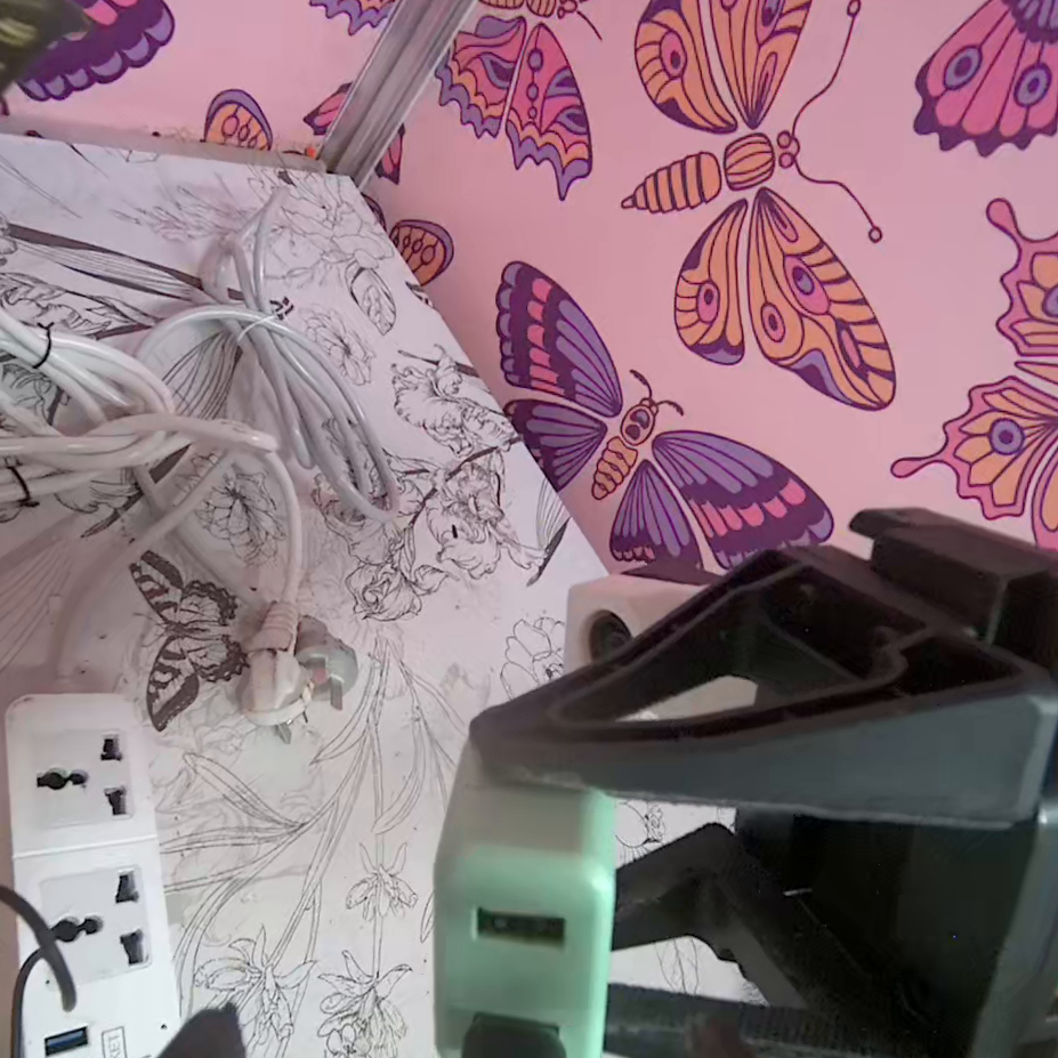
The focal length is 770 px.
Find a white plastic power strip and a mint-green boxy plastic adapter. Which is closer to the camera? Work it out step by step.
White plastic power strip: at (71, 789), depth ≈ 27.9 cm
Mint-green boxy plastic adapter: at (527, 841), depth ≈ 10.7 cm
Comparison: 10.7 < 27.9
Closer to the camera: mint-green boxy plastic adapter
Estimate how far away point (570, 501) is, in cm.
68.7
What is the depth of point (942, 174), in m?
0.465
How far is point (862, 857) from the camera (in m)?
0.151
